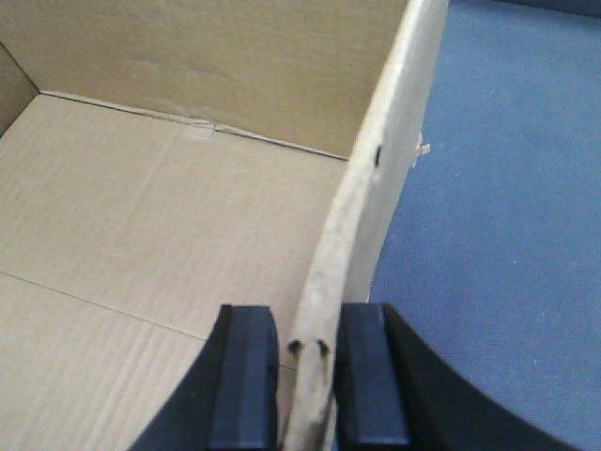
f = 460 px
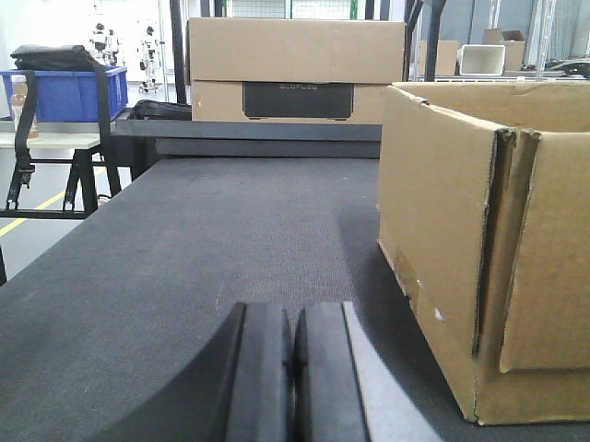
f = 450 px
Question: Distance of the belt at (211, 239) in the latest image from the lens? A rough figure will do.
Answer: Roughly 0.59 metres.

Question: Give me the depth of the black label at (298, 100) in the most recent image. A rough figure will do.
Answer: Estimated at 1.02 metres.

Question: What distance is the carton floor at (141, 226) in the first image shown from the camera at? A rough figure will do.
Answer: Estimated at 0.32 metres.

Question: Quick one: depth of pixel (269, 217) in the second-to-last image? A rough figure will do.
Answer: About 0.32 metres.

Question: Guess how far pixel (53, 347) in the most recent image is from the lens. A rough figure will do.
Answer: Looks like 0.38 metres.

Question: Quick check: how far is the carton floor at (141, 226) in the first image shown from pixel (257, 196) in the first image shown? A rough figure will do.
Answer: That's roughly 0.08 metres.

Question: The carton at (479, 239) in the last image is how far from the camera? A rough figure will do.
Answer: It's 0.26 metres away.

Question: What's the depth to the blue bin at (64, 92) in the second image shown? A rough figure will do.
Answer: Roughly 1.50 metres.

